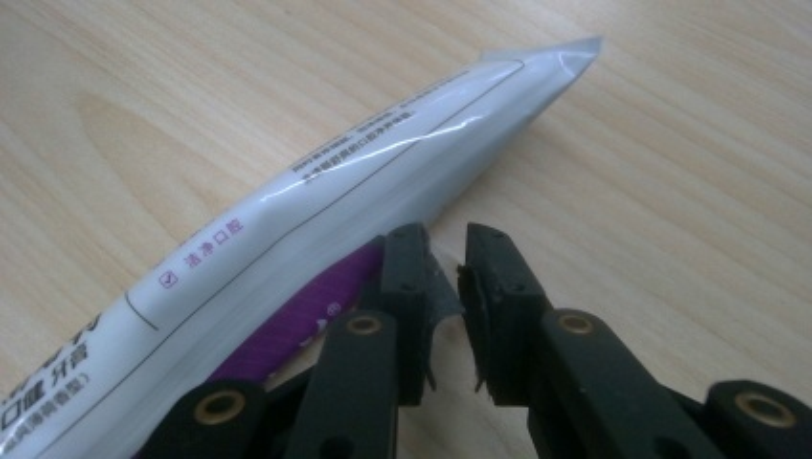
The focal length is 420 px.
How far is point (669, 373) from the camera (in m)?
0.118
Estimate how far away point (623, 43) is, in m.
0.155
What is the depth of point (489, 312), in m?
0.076
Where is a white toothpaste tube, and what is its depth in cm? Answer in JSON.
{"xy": [240, 289], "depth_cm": 8.0}
